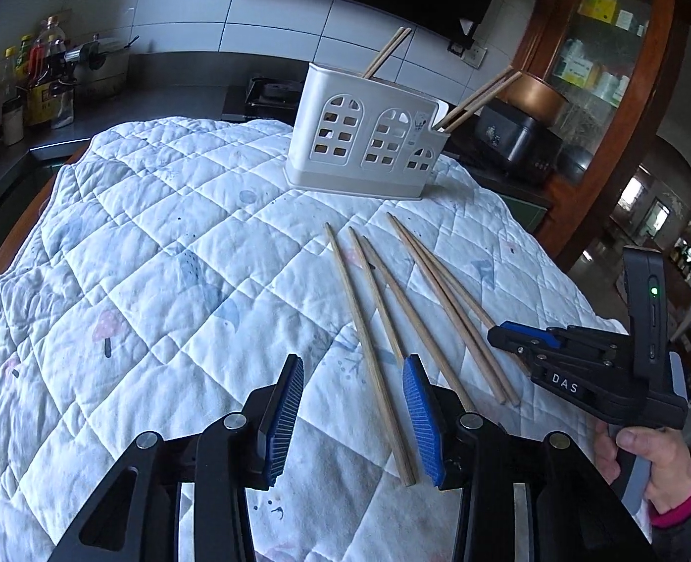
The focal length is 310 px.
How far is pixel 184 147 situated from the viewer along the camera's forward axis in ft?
1.165

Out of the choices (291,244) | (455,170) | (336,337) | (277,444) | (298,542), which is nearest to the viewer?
(277,444)

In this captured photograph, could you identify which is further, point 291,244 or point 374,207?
point 374,207

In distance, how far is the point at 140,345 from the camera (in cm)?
15.7

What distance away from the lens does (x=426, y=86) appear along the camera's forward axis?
102.5 cm

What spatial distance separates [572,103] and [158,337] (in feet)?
4.769

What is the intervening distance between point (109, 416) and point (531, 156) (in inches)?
45.35

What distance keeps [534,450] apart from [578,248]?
1.327 m

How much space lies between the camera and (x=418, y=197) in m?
0.420

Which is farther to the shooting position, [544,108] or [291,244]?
[544,108]

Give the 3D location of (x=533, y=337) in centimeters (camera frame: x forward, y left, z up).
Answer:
(21.2, -15.2, -4.5)

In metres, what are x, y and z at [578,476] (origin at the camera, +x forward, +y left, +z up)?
(0.047, -0.057, -0.048)

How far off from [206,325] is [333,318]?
0.293 ft

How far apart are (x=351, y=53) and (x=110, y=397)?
114.9 cm

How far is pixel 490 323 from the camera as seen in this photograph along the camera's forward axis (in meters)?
0.258

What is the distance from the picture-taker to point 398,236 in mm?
330

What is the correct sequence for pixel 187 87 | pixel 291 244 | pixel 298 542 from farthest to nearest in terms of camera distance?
pixel 187 87
pixel 291 244
pixel 298 542

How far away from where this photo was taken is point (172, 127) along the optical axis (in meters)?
0.393

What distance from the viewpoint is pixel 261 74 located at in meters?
0.816

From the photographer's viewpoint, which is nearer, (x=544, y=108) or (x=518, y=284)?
(x=518, y=284)

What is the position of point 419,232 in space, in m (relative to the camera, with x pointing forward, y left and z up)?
(0.347, -0.087, 0.057)

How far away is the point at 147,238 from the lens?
22.2cm

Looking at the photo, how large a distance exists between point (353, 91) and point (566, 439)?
0.324 m
